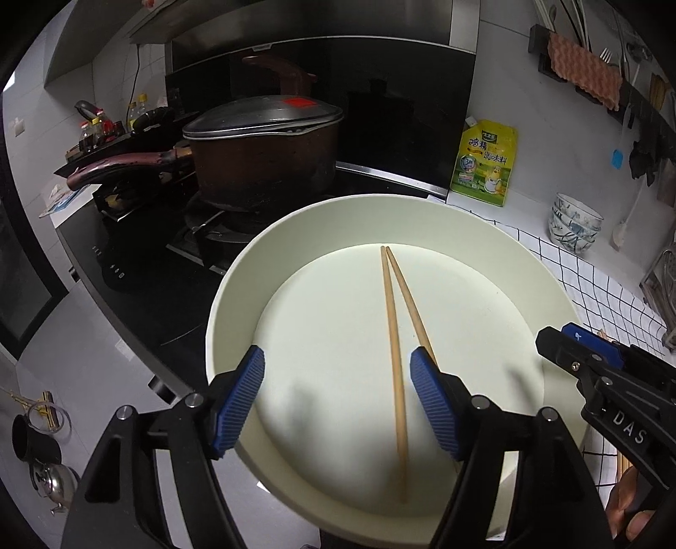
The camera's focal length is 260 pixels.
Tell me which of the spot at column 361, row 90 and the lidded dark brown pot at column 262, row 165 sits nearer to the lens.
lidded dark brown pot at column 262, row 165
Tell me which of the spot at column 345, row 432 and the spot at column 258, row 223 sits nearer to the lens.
spot at column 345, row 432
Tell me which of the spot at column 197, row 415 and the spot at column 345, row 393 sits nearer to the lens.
spot at column 197, row 415
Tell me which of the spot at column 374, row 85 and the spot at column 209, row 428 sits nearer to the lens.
spot at column 209, row 428
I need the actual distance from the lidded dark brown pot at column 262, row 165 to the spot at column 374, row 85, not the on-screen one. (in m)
0.330
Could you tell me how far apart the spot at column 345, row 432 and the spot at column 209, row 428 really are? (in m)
0.108
